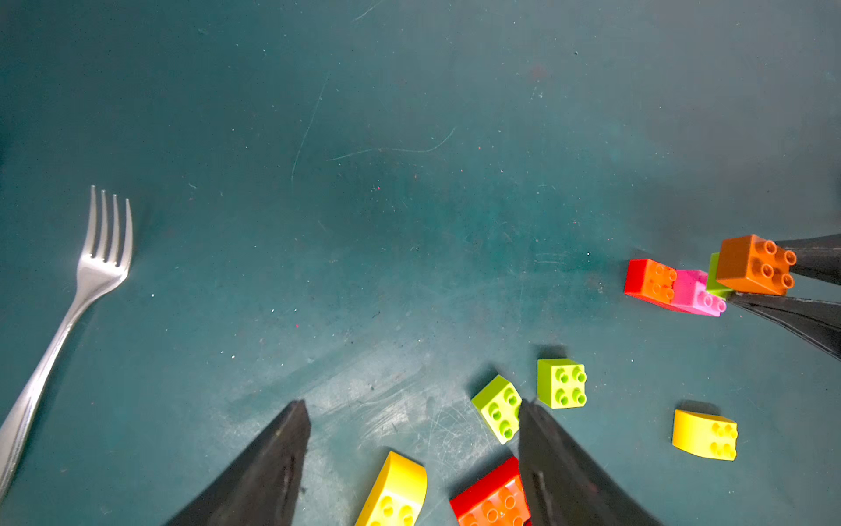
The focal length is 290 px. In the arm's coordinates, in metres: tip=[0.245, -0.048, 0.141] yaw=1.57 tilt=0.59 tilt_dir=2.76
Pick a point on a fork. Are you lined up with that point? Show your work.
Fork: at (100, 272)
Going straight down, the gripper lands at: (374, 341)
Offset right in the picture: about -0.171 m
Offset up in the picture: about 0.048 m
Picture right, in the arm's axes = (cos(yaw), sin(yaw)) = (cos(1.57), sin(1.57)) = (0.001, 1.000)
Picture up, in the arm's axes = (-sin(yaw), cos(yaw)) = (-1.000, 0.001)
Move = offset right * picture right + offset up * picture up = -0.171 * (0.001, 1.000) + 0.048 * (-1.000, 0.001) = (-0.048, -0.171) m
Goal = tip + move = (0.245, -0.048) + (-0.048, -0.171) = (0.197, -0.219) m
Length of the move = sqrt((-0.048)^2 + (-0.171)^2) = 0.178 m
Lined up (within 0.02 m)? 0.178 >= 0.02, so no
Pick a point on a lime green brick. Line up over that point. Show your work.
Lime green brick: at (497, 400)
Going straight down, the gripper lands at: (374, 341)
Offset right in the picture: about 0.093 m
Offset up in the picture: about -0.044 m
Picture right, in the arm's axes = (cos(yaw), sin(yaw)) = (cos(1.57), sin(1.57)) = (0.001, 1.000)
Picture up, in the arm's axes = (-sin(yaw), cos(yaw)) = (-1.000, 0.001)
Move = offset right * picture right + offset up * picture up = 0.093 * (0.001, 1.000) + (-0.044) * (-1.000, 0.001) = (0.044, 0.093) m
Goal = tip + move = (0.245, -0.048) + (0.044, 0.093) = (0.289, 0.045) m
Length of the move = sqrt(0.044^2 + 0.093^2) = 0.103 m
Lined up already (within 0.02 m)? 0.103 >= 0.02, so no
